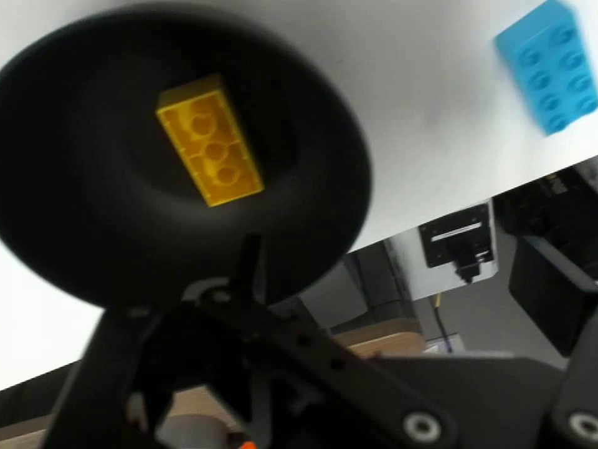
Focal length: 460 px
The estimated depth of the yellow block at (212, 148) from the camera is 21.6 centimetres.
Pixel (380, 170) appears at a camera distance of 28.3 centimetres.
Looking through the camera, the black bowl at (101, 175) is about 25.1 centimetres away.
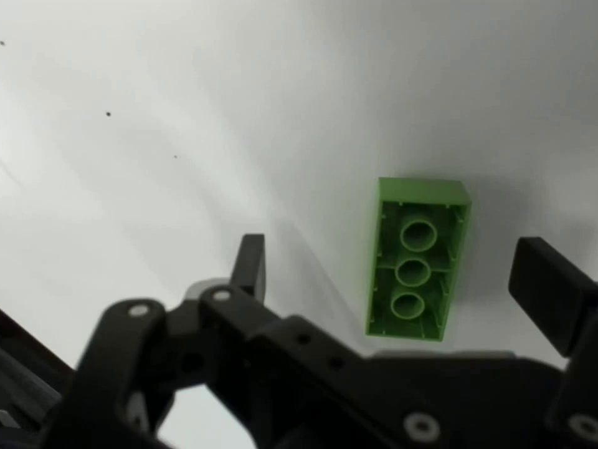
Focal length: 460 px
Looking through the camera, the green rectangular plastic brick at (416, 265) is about 17.9 centimetres away.
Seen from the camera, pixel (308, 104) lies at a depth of 17.7 centimetres.
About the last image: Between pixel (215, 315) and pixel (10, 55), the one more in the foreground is pixel (215, 315).
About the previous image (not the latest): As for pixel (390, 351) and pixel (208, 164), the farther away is pixel (390, 351).
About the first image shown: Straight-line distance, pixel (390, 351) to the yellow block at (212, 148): 45.8 centimetres.
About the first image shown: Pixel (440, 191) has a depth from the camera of 29.8 centimetres.
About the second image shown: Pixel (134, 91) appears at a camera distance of 18.3 centimetres.
